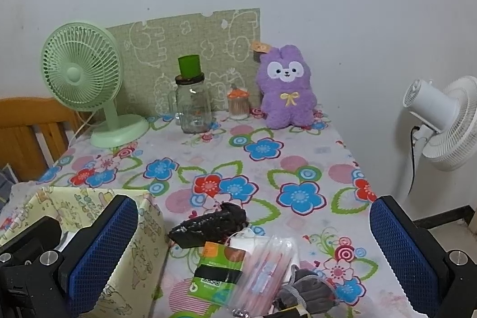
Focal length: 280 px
Would a ruler show the purple plush rabbit as wider than 11 inches? (Y/N) -> N
Work out whether the green desk fan located at 81,71 or the purple plush rabbit is the more distant one. -> the purple plush rabbit
If you stretched a string from the cloth located at 297,182 straight to the purple plush rabbit located at 282,76, how long would it be in inches? -> 11.6 inches
